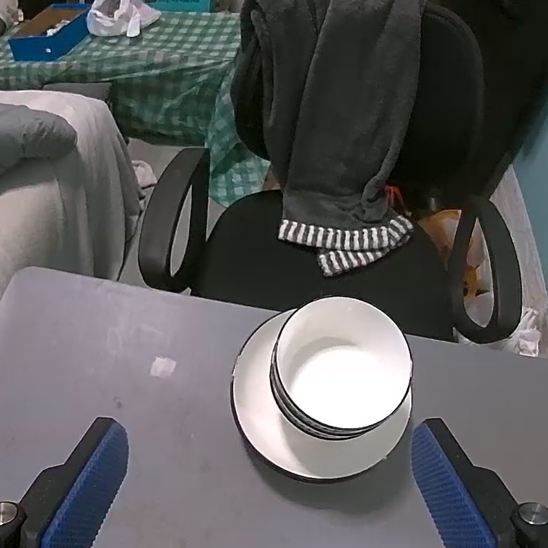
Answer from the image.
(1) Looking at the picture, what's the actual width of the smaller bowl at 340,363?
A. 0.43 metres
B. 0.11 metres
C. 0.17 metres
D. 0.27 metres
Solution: B.
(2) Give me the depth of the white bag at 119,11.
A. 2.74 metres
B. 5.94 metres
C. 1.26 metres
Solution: C.
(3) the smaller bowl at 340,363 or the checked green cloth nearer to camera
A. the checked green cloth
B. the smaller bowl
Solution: B.
